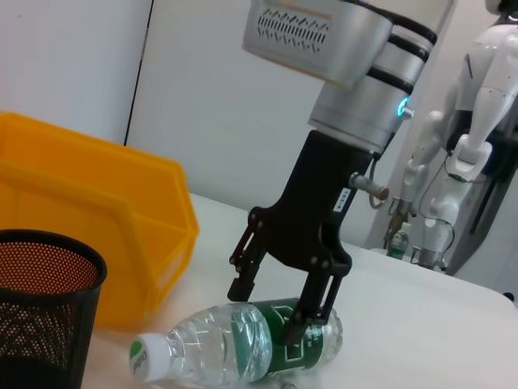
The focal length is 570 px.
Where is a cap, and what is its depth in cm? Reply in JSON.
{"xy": [149, 348], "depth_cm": 38.5}
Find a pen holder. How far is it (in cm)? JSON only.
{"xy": [12, 323], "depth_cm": 30.6}
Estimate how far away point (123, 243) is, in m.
0.426
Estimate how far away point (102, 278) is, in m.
0.333
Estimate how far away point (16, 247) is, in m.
0.362
